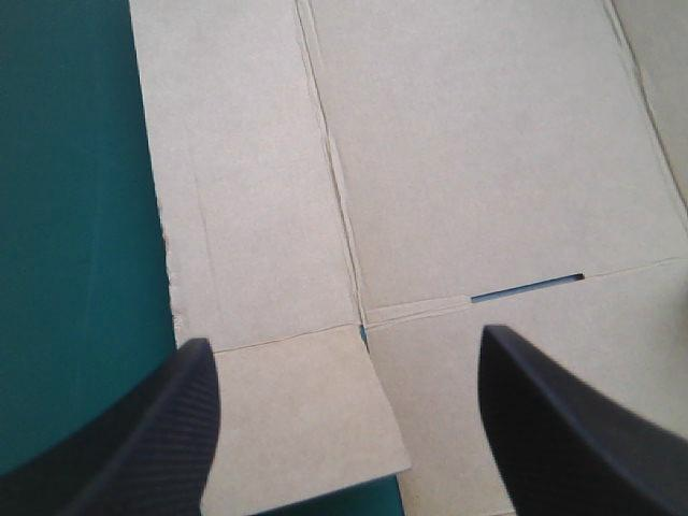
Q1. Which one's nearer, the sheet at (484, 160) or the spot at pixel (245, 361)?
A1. the spot at pixel (245, 361)

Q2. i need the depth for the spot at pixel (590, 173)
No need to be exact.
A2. The camera is 30 cm from the spot at pixel (590, 173).

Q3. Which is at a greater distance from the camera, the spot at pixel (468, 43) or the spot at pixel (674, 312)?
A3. The spot at pixel (468, 43) is further.

